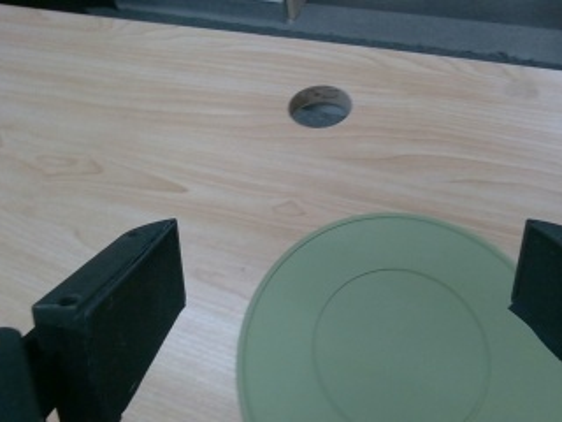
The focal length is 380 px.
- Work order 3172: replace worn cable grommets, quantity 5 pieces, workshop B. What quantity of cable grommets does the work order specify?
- 5 pieces.
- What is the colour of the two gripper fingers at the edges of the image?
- The gripper fingers are black.
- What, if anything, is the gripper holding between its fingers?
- Nothing.
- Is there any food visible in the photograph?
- No, there is none.
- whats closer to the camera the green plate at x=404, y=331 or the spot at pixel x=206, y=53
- the green plate at x=404, y=331
